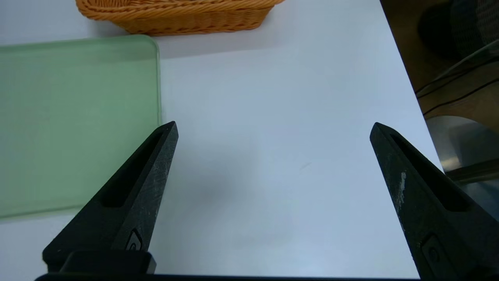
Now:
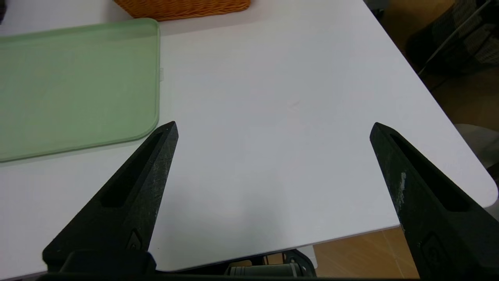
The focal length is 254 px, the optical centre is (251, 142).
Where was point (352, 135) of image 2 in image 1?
[357, 205]
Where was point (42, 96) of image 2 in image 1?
[33, 136]
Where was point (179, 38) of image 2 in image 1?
[182, 65]
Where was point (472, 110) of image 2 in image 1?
[470, 99]
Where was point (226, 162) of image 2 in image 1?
[233, 230]
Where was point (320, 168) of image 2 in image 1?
[323, 241]
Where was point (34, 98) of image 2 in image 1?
[25, 138]
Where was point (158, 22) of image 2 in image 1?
[156, 40]
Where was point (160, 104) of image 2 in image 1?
hidden
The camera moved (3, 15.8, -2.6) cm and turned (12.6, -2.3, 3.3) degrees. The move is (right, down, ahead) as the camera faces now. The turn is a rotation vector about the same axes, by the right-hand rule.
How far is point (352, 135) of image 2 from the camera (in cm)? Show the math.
Same point in image 1: (357, 205)
Lens distortion: small
With the camera's turn undone = (357, 205) rotated by (-12.6, 2.3, -3.3) degrees = (384, 263)
Disparity in y = 263 - 135 = 128 px
Pixels from centre = 263 - 142 = 121 px
Depth = (focal length · move down - pixels from centre · move ahead) / disparity = (254 · 15.8 - 121 · (-2.6)) / 128 = (4013.2 - (-314.6)) / 128 = 4327.8 / 128 = 33.8 cm
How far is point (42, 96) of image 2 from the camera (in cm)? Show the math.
Same point in image 1: (33, 136)
Lens distortion: small
With the camera's turn undone = (33, 136) rotated by (-12.6, 2.3, -3.3) degrees = (47, 204)
Disparity in y = 204 - 96 = 108 px
Pixels from centre = 204 - 142 = 62 px
Depth = (focal length · move down - pixels from centre · move ahead) / disparity = (254 · 15.8 - 62 · (-2.6)) / 108 = (4013.2 - (-161.2)) / 108 = 4174.4 / 108 = 38.7 cm
